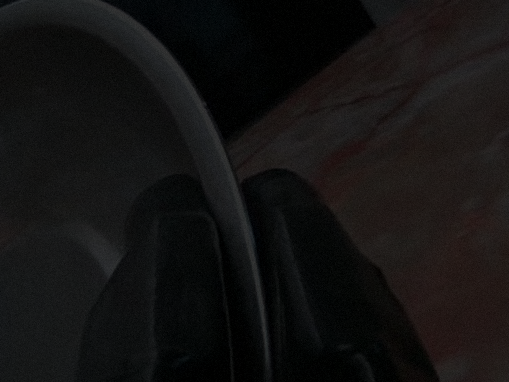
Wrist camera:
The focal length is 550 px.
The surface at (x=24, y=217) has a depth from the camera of 16.1 cm.
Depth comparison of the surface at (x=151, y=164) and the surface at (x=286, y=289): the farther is the surface at (x=151, y=164).
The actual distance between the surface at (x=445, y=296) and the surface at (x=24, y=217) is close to 24.8 cm.
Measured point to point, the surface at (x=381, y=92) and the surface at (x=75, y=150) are 60.3 cm apart.
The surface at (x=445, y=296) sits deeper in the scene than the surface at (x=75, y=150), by 18.1 cm.
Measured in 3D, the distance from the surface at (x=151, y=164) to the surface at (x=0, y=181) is 6.7 cm.
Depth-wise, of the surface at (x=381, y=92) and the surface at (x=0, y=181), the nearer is the surface at (x=0, y=181).
